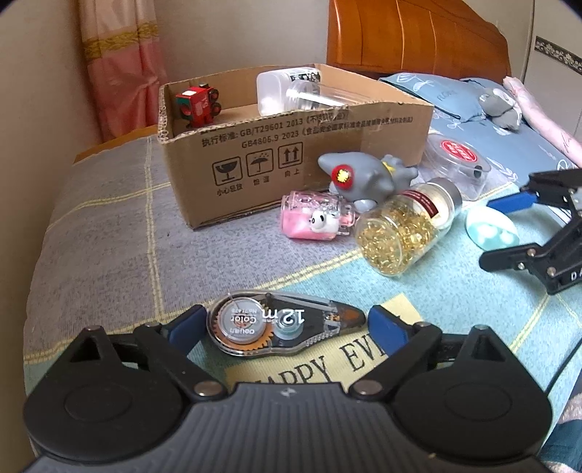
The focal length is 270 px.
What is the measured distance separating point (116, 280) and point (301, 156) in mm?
166

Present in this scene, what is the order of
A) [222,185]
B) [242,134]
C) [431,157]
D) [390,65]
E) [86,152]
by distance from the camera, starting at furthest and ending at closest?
[390,65] > [86,152] > [431,157] > [222,185] > [242,134]

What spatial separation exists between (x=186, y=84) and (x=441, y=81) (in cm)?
107.2

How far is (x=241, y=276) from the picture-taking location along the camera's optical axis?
17.5 centimetres

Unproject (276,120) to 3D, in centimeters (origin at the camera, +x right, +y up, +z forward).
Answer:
(-0.7, 8.2, 16.8)

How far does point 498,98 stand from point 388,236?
1095 mm

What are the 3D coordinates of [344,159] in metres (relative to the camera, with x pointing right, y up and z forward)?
(0.039, 0.059, 0.181)

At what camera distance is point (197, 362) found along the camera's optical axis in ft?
0.437

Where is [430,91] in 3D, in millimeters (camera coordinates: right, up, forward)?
(549, 590, 818)

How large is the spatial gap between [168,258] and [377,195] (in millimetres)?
153

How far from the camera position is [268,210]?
0.217 m

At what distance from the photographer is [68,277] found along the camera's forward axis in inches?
6.40

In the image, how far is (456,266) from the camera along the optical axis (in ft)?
0.591

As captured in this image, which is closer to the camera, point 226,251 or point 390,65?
point 226,251

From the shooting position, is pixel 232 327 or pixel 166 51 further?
pixel 166 51

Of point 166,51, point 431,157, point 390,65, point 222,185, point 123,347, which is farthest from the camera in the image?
point 390,65

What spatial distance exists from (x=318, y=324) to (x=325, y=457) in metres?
0.101

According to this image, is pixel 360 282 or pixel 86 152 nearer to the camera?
pixel 360 282

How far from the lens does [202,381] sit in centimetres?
6.3

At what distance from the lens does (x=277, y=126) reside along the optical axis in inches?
6.75

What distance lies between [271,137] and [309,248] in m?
0.082

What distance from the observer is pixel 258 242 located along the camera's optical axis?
0.639 feet

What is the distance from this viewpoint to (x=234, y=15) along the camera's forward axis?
75.9cm
